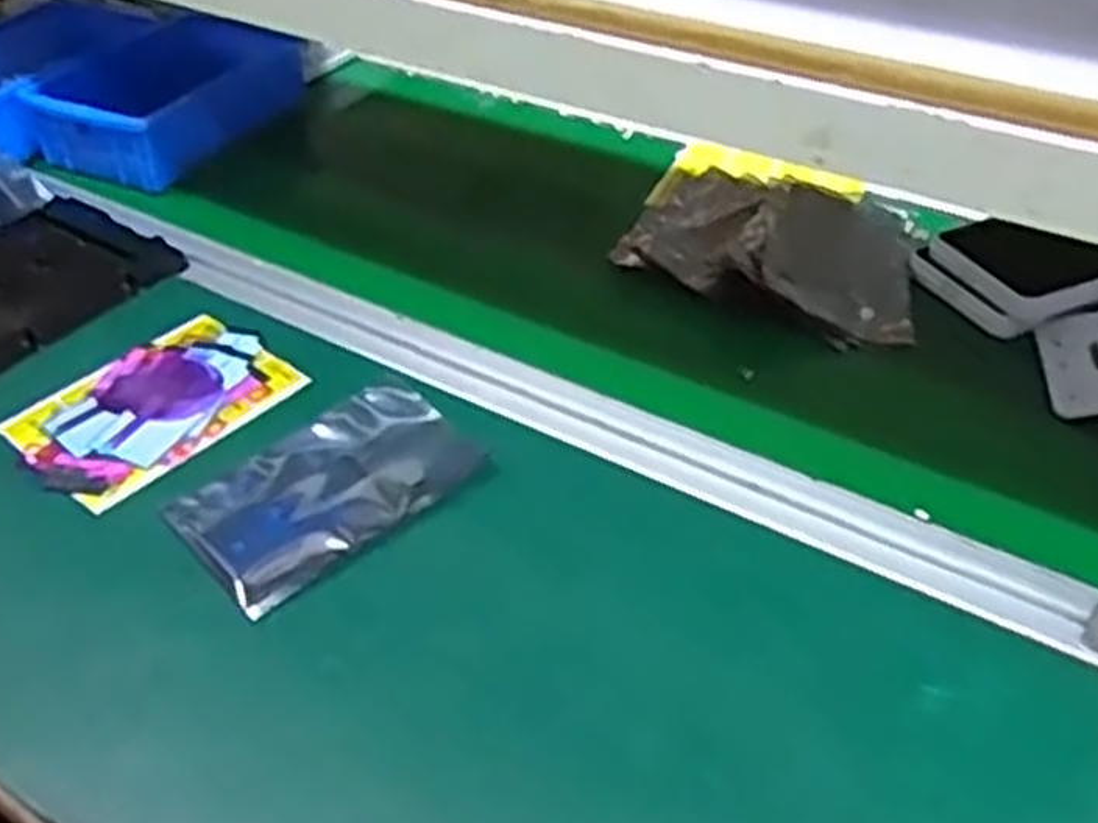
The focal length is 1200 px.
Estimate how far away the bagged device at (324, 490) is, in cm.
60.8
